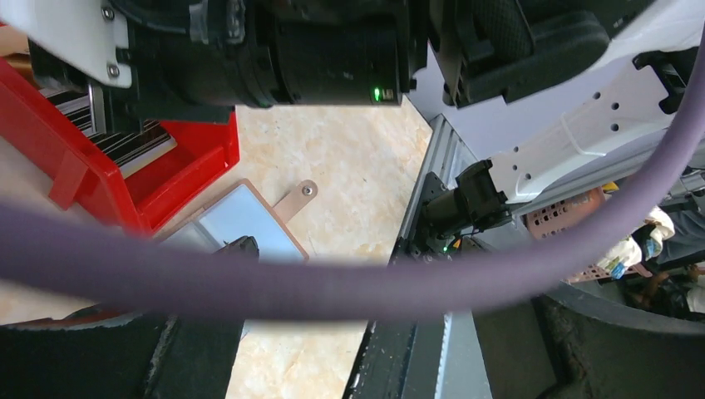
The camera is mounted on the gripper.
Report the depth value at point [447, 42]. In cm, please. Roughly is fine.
Roughly 14 cm.

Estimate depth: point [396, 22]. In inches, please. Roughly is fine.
Looks like 5 in.

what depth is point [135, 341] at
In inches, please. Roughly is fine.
Depth: 3 in.

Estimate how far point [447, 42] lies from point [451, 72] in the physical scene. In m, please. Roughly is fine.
Roughly 0.01 m.

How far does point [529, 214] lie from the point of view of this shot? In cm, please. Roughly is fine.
About 89 cm.

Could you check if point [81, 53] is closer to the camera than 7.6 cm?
No

